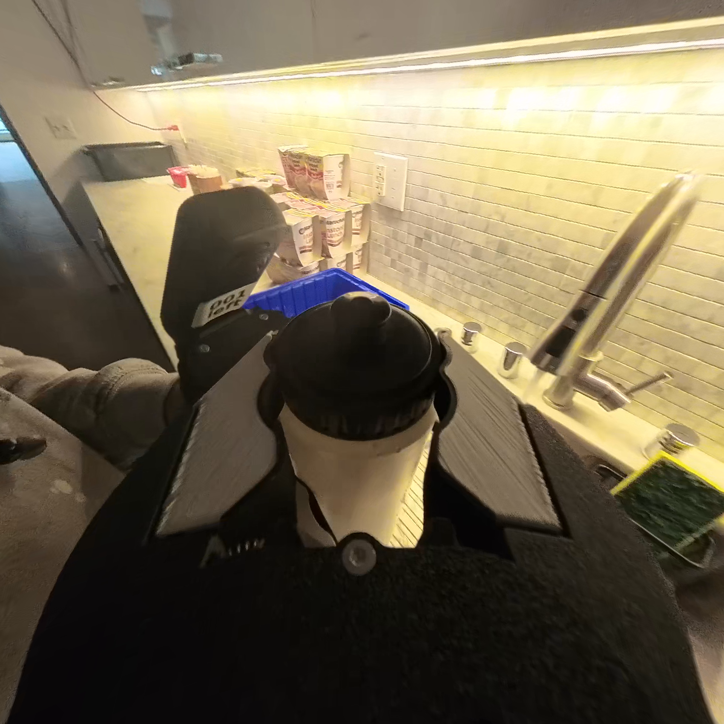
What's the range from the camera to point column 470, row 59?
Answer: 45.6 cm.
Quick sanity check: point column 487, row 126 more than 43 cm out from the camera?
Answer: Yes.
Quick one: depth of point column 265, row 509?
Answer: 6.8 cm.
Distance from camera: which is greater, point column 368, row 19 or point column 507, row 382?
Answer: Point column 507, row 382.
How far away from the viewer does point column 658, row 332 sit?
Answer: 47.5 cm.
